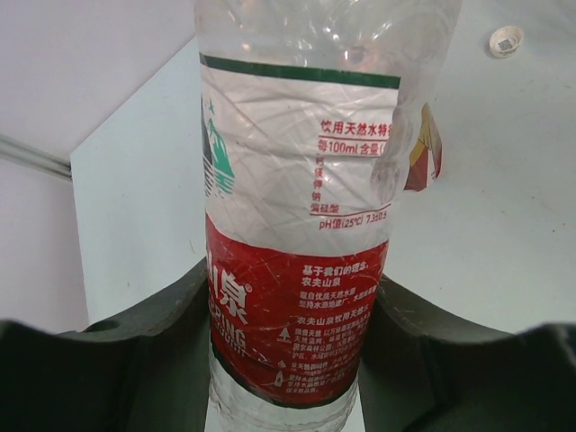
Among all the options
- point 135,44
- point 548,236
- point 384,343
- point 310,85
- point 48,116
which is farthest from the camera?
point 48,116

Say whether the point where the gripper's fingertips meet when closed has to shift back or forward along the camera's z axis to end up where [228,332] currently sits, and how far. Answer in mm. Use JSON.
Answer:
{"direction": "back", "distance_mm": 57}

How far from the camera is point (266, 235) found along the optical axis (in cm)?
7.6

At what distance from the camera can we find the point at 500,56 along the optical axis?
37.4cm

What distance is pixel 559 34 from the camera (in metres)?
0.354

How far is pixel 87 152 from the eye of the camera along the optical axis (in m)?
0.726

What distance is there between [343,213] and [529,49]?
414 mm

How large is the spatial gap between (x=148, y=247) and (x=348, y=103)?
55.3cm

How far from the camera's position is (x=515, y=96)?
0.359m

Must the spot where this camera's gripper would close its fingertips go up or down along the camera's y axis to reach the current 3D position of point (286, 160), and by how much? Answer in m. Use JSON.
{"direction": "up", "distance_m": 0.029}

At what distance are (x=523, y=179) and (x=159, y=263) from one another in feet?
1.587

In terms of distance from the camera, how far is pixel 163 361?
0.077 m

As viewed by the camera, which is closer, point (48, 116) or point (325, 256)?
point (325, 256)

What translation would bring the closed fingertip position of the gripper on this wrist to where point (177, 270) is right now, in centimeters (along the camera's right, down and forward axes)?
(-16.5, 5.9, 36.8)

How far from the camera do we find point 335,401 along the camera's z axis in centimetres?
10.2

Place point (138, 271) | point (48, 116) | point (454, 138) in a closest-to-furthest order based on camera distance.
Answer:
point (454, 138), point (138, 271), point (48, 116)

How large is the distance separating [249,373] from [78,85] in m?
0.736

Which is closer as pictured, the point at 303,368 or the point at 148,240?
the point at 303,368

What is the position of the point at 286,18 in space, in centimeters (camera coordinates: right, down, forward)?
(-0.1, -3.5, 6.1)

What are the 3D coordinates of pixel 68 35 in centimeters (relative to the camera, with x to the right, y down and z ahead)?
(-36.9, -30.4, 57.8)

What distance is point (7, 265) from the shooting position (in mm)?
578

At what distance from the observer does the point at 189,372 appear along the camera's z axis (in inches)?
3.76

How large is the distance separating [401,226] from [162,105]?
1.624 ft

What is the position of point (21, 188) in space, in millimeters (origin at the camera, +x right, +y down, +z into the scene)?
(-526, -59, 678)

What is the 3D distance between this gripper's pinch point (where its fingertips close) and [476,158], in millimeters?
297

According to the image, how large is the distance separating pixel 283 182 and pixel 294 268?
0.066 feet
